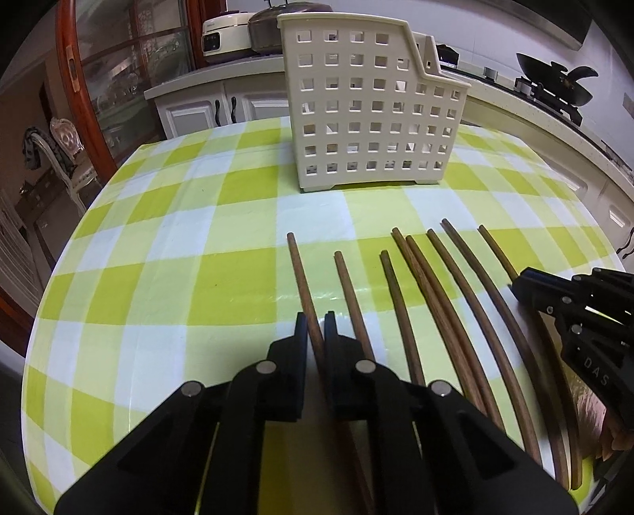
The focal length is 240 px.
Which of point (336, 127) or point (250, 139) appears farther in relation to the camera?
point (250, 139)

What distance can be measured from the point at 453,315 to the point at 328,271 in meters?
0.084

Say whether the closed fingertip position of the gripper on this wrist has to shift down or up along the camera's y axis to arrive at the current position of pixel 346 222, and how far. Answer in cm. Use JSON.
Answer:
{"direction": "up", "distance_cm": 6.4}

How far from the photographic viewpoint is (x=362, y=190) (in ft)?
0.682

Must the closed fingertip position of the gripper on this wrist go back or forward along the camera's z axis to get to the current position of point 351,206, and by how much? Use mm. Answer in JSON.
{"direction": "forward", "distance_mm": 64}

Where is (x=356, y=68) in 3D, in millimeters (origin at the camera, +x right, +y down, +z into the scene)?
(27, -128, 124)

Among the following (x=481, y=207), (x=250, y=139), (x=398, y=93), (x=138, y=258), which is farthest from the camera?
(x=250, y=139)

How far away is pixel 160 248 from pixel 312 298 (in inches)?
5.32

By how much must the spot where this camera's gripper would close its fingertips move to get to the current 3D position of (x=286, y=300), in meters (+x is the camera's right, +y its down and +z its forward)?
(-0.017, -0.011, 0.012)

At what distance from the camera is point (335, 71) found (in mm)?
125

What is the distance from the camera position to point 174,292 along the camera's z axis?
0.485 feet

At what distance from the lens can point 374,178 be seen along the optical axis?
20.3cm

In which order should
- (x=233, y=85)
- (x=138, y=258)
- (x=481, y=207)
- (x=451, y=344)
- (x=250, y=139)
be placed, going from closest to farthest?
(x=451, y=344), (x=138, y=258), (x=481, y=207), (x=250, y=139), (x=233, y=85)

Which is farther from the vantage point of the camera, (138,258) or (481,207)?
(481,207)

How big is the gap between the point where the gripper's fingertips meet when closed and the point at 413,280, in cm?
6.9

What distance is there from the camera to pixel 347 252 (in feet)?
0.538

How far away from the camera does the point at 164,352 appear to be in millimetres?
121

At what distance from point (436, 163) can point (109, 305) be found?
0.311 m

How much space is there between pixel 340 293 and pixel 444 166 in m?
0.162

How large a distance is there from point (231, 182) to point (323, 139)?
0.354ft

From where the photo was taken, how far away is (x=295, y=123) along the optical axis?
15.5 centimetres

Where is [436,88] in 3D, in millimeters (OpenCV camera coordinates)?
(92, -131, 134)

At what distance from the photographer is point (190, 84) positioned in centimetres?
53.7

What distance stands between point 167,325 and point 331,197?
16.1 centimetres

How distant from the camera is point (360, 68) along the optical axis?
0.124 meters

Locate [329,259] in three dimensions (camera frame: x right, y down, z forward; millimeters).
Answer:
(9, -1, 161)

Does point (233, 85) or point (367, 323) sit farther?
point (233, 85)
